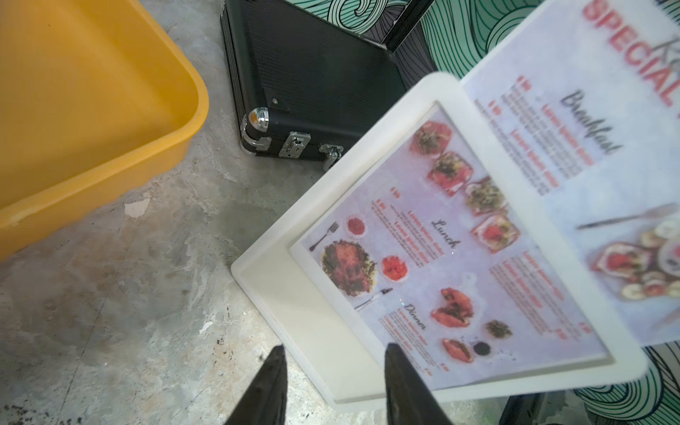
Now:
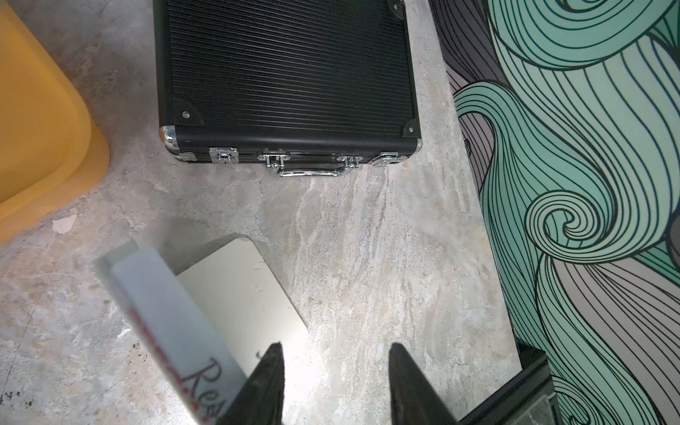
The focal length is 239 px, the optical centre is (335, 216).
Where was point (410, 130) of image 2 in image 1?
hidden
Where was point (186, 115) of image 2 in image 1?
[275, 101]
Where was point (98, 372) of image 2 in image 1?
[180, 378]
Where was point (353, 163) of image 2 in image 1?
hidden
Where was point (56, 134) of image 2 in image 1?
[129, 121]
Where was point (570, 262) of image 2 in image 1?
hidden
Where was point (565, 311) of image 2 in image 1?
hidden
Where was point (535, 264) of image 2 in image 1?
hidden
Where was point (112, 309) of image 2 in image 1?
[191, 299]
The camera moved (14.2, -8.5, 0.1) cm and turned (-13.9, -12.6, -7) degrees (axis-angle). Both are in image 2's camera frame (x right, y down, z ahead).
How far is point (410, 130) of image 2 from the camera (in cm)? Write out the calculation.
Match in image 1: hidden, so can't triangulate
Depth ≈ 31.1 cm
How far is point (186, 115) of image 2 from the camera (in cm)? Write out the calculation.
Match in image 1: (275, 101)
Lens distortion: small, but non-square pixels can throw off triangulation
Depth ≈ 21.7 cm
